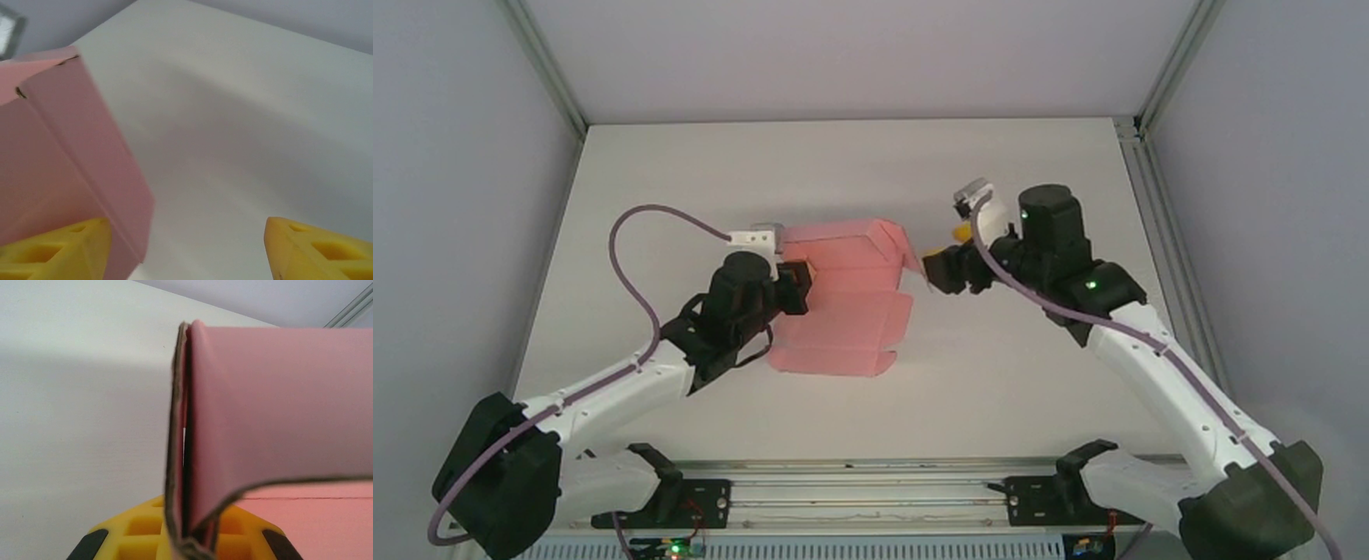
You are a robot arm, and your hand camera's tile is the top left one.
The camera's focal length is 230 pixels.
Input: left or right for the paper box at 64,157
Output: Looks like left.
